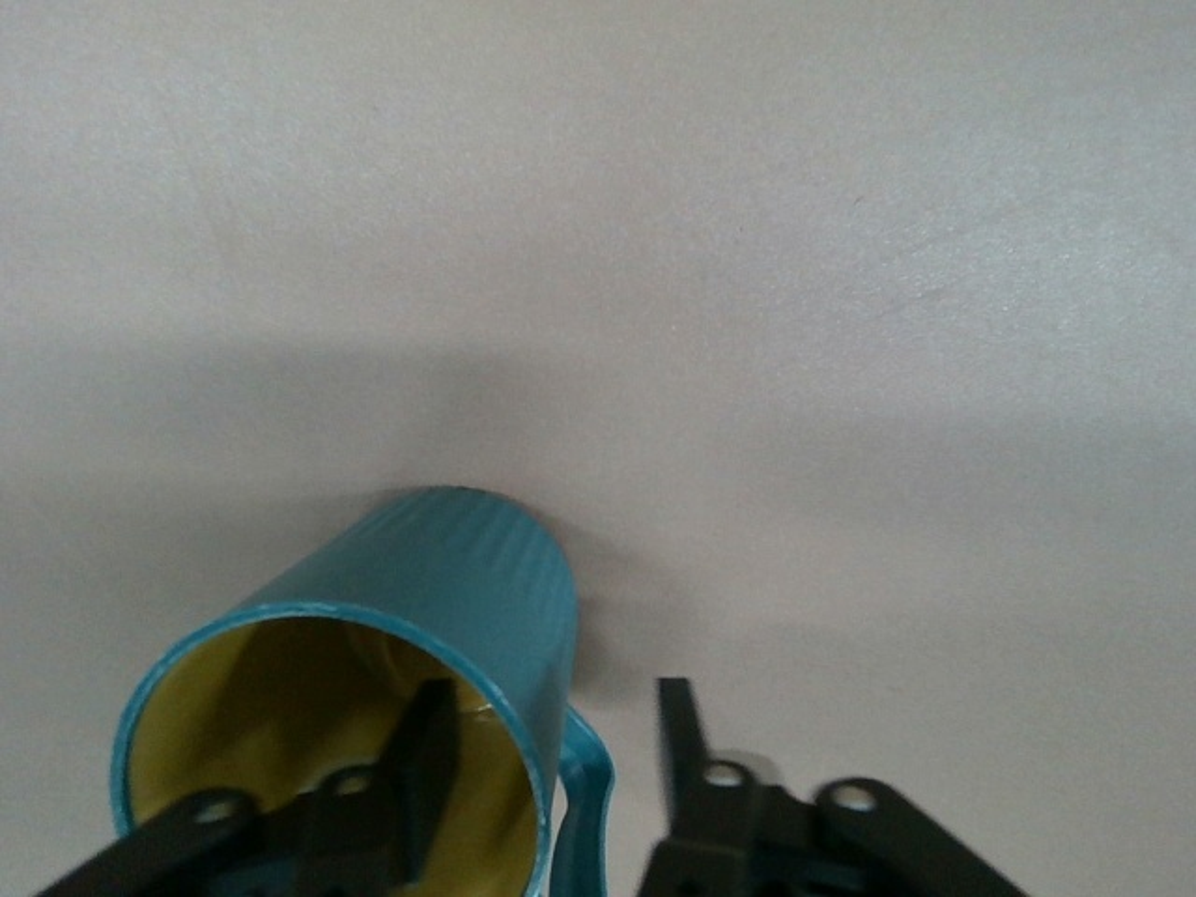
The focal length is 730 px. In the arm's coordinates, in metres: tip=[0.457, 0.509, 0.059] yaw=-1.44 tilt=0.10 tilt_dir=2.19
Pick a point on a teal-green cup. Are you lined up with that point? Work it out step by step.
Teal-green cup: pixel (449, 582)
Where the gripper would land: (554, 714)
Gap right in the image ≈ -0.019 m
Gap up in the image ≈ 0.036 m
Image right, in the arm's axes = (cos(yaw), sin(yaw)) = (cos(-1.44), sin(-1.44)) = (0.130, -0.991)
Image up, in the arm's axes = (-sin(yaw), cos(yaw)) = (0.991, 0.130)
Move = gap right · image right + gap up · image up = -0.019 · (0.130, -0.991) + 0.036 · (0.991, 0.130) = (0.033, 0.024) m
Goal = tip + move = (0.457, 0.509) + (0.033, 0.024) = (0.490, 0.533) m
Length of the move = √(0.033² + 0.024²) = 0.041 m
Lined up (within 0.02 m)? 0.041 ≥ 0.02, so no
